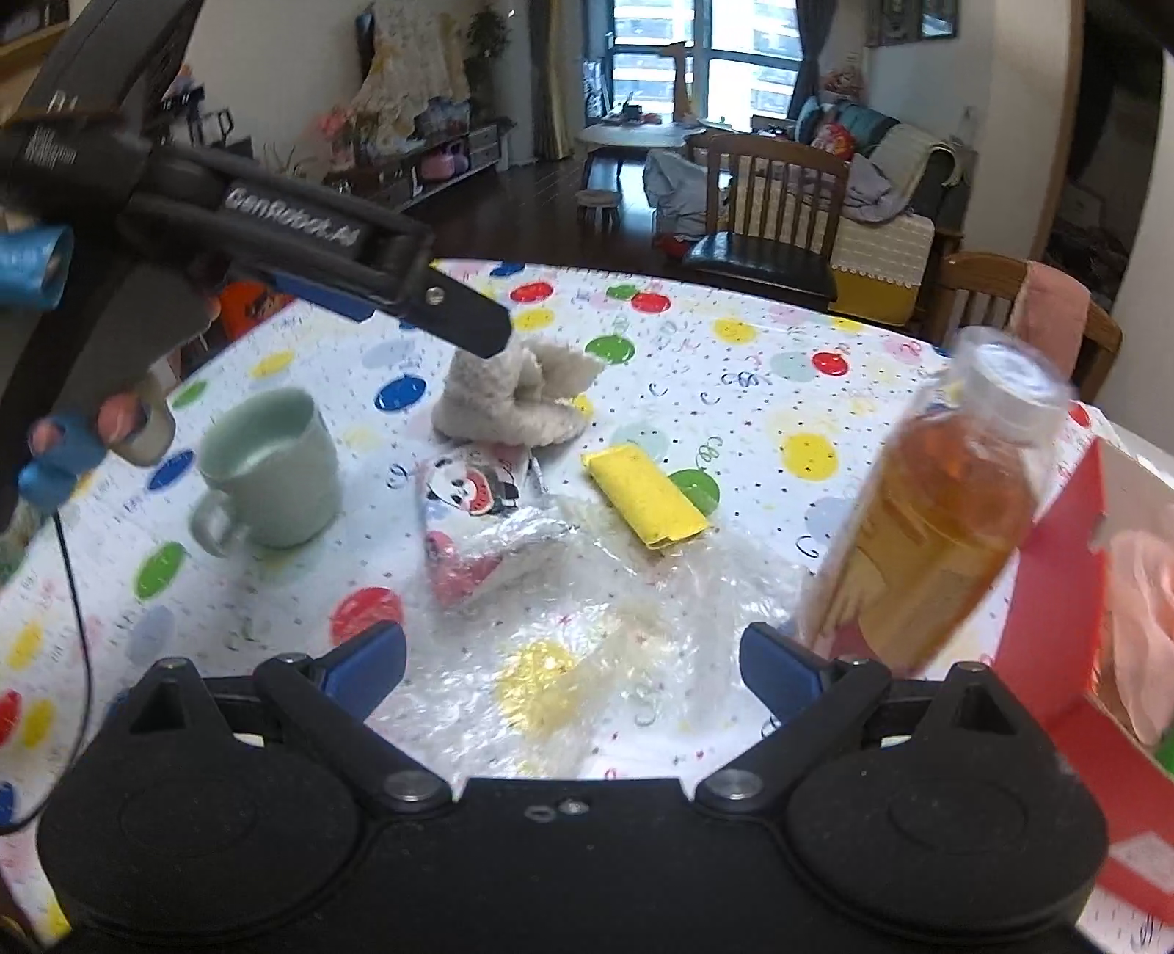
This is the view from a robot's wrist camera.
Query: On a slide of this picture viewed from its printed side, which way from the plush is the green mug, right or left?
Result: Left.
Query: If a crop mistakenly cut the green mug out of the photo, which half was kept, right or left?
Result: Right.
